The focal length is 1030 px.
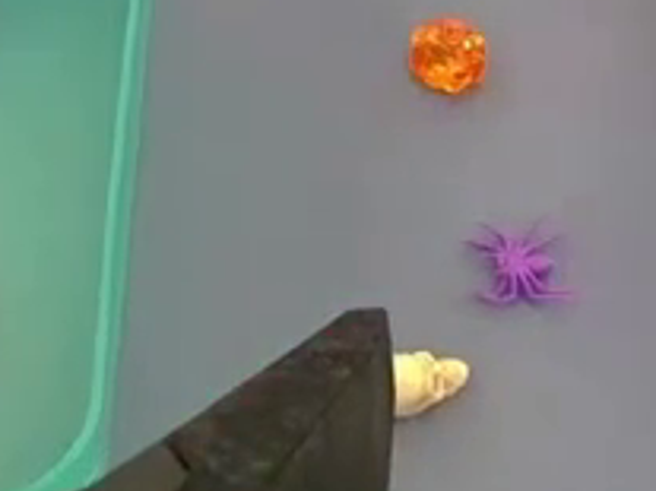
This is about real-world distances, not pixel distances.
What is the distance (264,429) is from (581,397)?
20.0 cm

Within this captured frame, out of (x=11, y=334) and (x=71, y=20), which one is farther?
(x=71, y=20)

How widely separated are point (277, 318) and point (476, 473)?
0.06 meters

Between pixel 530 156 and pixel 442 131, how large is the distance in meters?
0.03

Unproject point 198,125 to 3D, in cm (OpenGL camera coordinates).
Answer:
(-3.5, 3.4, -29.7)

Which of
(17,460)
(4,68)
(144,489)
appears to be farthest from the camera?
(4,68)

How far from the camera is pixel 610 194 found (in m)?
0.29

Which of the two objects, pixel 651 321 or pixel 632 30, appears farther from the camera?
pixel 632 30

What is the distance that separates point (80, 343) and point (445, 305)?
90 millimetres

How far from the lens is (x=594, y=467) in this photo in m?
0.25

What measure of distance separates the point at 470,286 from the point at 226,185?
72 mm

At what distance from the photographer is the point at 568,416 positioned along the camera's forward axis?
26.0cm

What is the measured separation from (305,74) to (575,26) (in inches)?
3.53

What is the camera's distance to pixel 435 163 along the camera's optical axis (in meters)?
0.30

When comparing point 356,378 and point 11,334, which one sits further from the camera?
point 11,334

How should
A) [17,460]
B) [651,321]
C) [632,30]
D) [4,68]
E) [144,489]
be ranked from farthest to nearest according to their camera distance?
[632,30] > [4,68] > [651,321] > [17,460] > [144,489]

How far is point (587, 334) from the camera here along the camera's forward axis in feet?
0.89

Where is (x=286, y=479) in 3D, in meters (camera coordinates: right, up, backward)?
(-0.002, -0.016, -0.071)

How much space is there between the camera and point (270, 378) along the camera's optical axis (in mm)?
88

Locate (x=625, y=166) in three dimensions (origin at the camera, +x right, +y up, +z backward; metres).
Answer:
(0.089, 0.024, -0.299)

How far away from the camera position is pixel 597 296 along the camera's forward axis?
0.28 m

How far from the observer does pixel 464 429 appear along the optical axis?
0.845ft

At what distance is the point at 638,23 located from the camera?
1.075 ft
